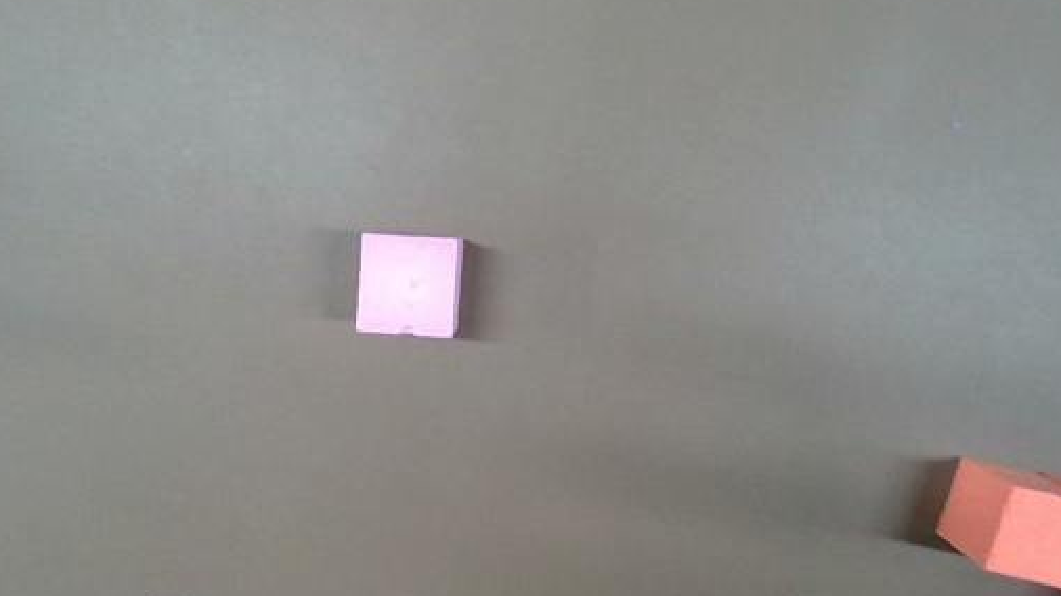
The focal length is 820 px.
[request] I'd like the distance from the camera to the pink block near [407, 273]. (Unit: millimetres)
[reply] 506 mm
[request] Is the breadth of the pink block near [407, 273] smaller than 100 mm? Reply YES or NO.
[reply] YES
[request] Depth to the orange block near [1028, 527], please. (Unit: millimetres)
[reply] 515 mm
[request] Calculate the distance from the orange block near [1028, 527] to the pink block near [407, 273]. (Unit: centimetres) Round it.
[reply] 43 cm
